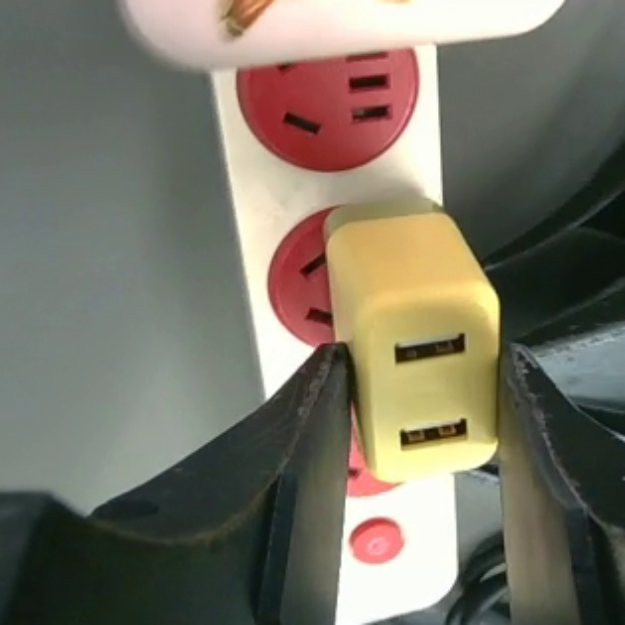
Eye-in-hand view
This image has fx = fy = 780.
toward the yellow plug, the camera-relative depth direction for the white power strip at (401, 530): closer
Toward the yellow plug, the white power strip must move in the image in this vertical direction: up.
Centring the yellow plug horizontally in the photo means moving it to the left.
